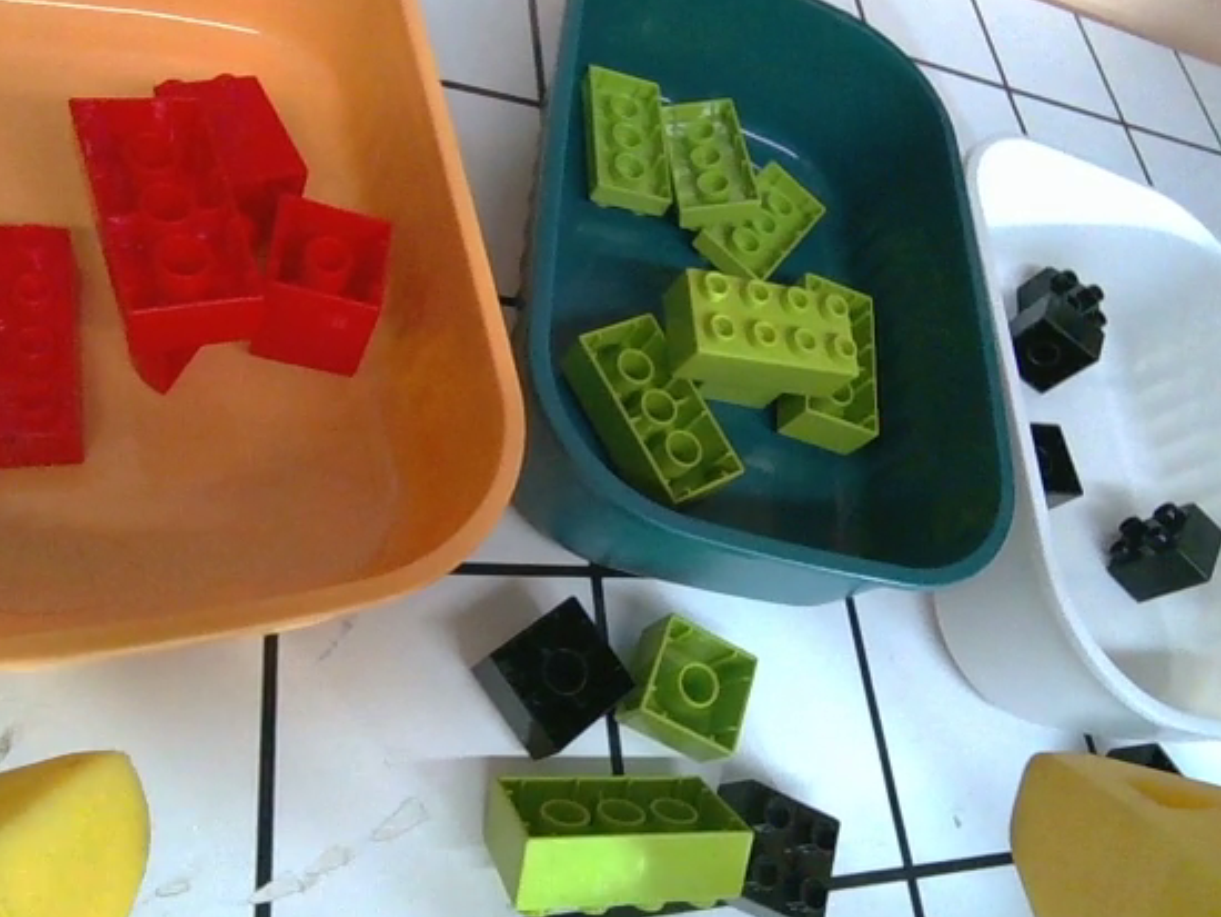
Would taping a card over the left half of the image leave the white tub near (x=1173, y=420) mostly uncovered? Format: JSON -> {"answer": "yes"}
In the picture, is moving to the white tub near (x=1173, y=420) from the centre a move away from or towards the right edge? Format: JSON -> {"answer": "towards"}
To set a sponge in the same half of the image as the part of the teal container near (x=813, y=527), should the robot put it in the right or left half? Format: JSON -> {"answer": "right"}
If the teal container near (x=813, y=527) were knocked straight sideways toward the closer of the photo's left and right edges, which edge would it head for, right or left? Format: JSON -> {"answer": "right"}
